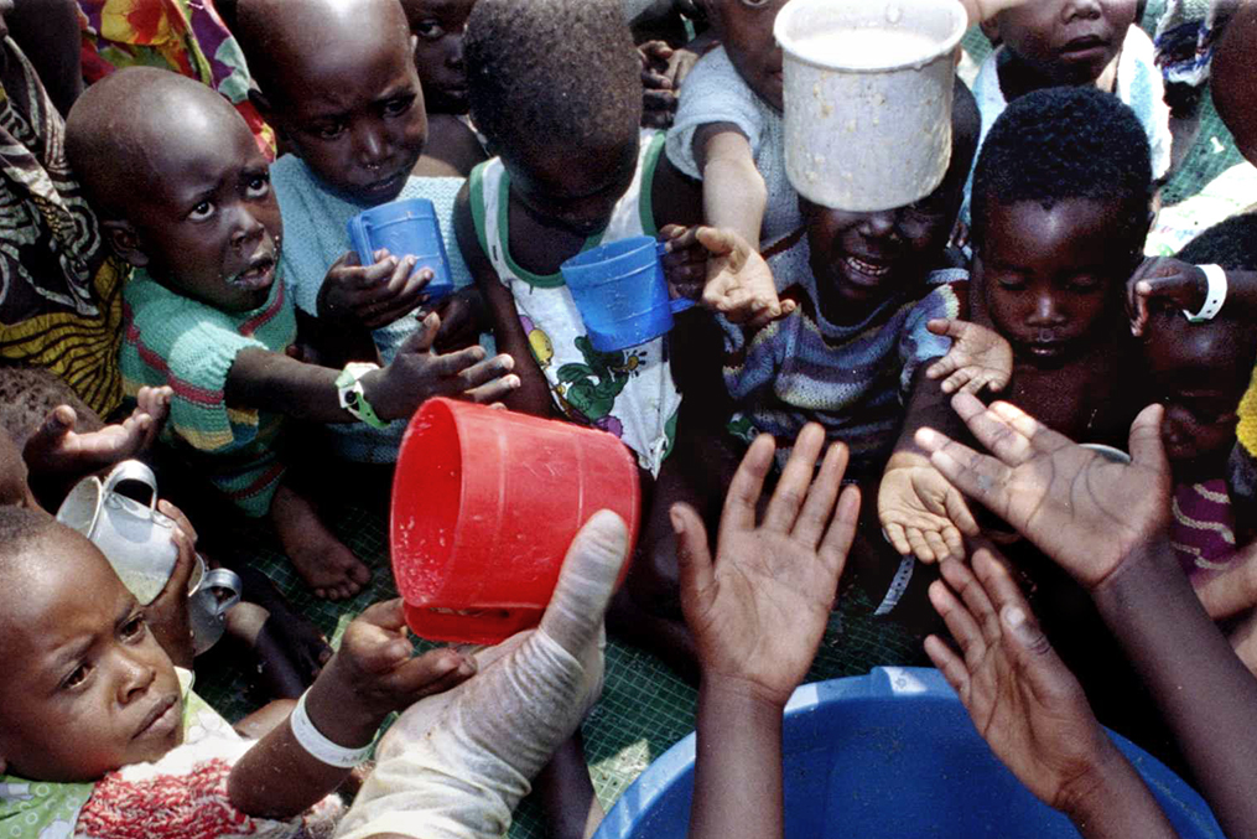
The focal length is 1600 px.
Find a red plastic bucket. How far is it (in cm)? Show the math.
Position in the image: (495, 514)
Edges: (404, 605), (583, 426)
Size in the image = sqrt((583 - 404)^2 + (605 - 426)^2) = 253 px
Physical size ≈ 12.8 cm
Depth = focal length * physical size / size in the image = 1600 * 12.8 / 253 = 80.9 cm
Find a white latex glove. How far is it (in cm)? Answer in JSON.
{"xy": [492, 720], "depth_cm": 75.2}
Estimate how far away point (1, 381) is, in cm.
116.7
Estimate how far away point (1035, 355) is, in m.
1.113
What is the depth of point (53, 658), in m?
0.826
